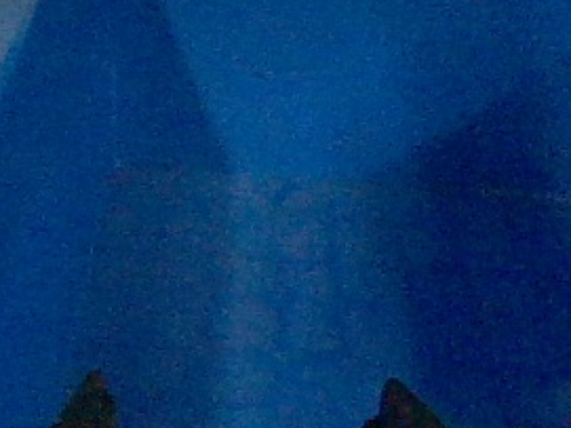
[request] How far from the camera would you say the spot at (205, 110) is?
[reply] 446 millimetres
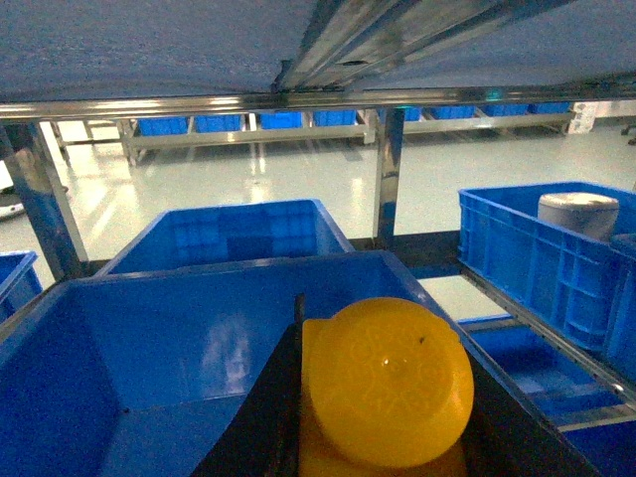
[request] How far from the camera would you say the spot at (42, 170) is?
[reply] 730 millimetres
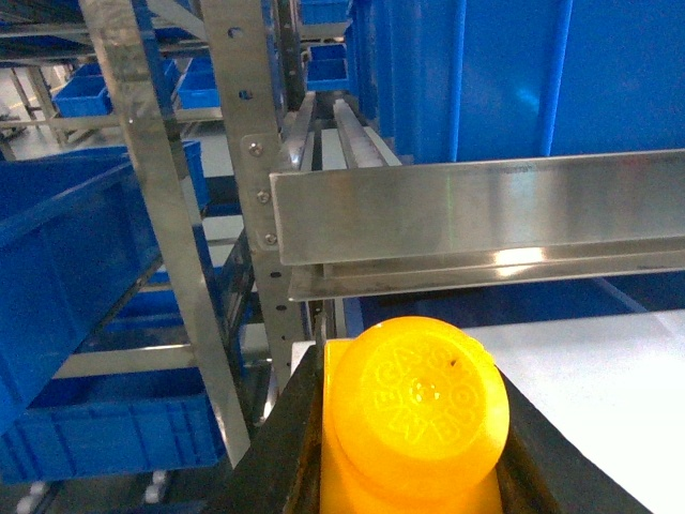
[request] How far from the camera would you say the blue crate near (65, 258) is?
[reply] 482 millimetres
